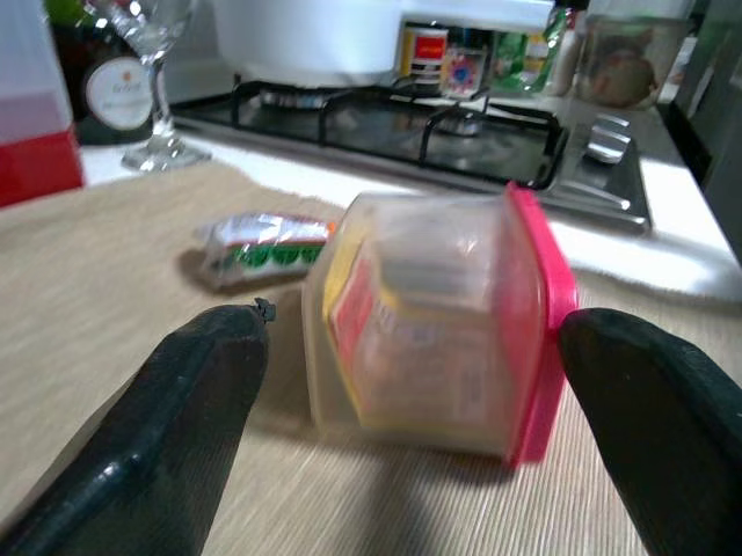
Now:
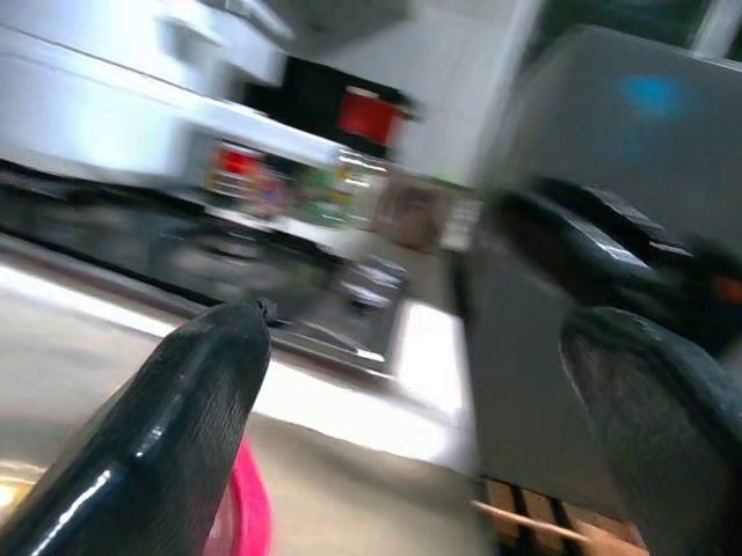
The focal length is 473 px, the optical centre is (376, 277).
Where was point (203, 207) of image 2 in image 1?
[413, 97]
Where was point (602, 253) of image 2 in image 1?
out of view
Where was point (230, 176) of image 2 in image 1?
[426, 62]
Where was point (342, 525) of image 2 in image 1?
hidden
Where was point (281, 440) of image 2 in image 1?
[575, 272]
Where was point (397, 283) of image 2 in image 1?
[628, 140]
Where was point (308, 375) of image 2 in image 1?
[573, 226]
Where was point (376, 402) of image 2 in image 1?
[642, 245]
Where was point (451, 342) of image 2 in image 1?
[697, 192]
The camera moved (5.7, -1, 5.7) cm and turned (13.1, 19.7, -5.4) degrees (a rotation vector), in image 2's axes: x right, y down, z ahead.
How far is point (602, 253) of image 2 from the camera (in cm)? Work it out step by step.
Match in image 1: out of view, so can't triangulate
Depth ≈ 15.5 cm
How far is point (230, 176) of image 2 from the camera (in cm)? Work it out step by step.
Match in image 1: (426, 62)
Lens distortion: small
Corrected for the turn = (426, 62) rotated by (-13.1, -19.7, 5.4) degrees = (277, 178)
Shift in x = 277 − 230 = 47 px
Pixels from centre = 277 − 376 = -99 px
Depth = (focal length × move right − pixels from centre × move ahead) ÷ shift = (473 × 5.7 − (-99) × 5.7) ÷ 47 = (2696.1 − (-564.3)) ÷ 47 = 3260.4 ÷ 47 = 69.4 cm
